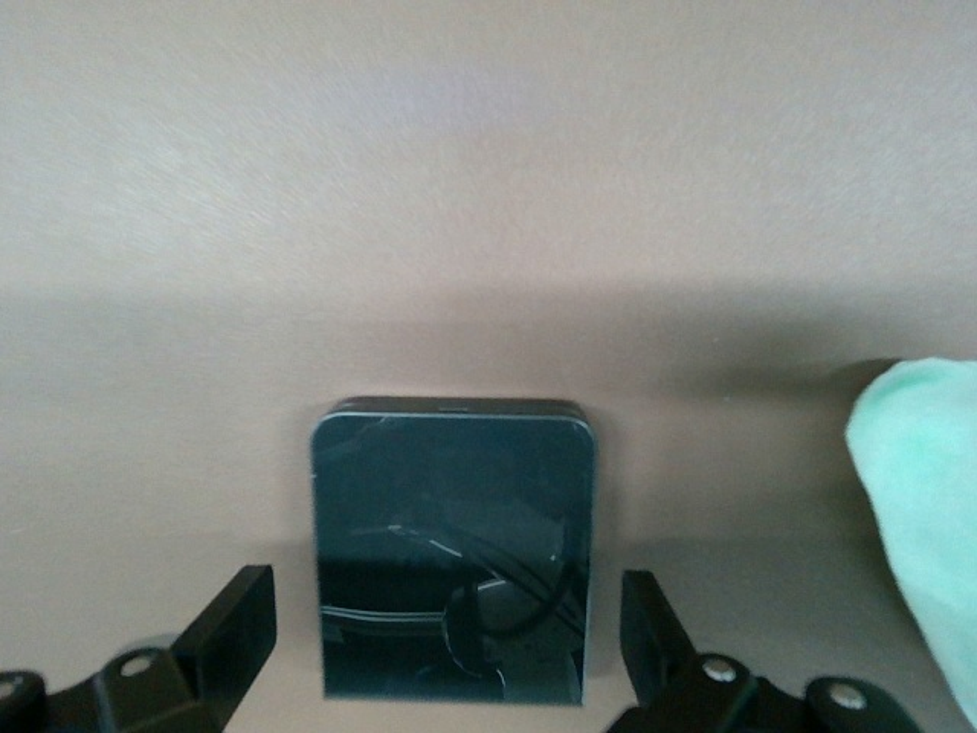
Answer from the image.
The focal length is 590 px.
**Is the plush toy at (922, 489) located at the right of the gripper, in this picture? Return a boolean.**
true

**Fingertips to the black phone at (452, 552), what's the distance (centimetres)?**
I'd put it at 1.8 centimetres.

